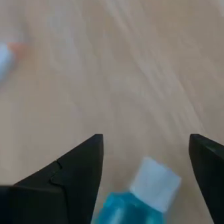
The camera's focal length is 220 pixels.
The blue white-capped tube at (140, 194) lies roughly 4 centimetres from the fingertips.
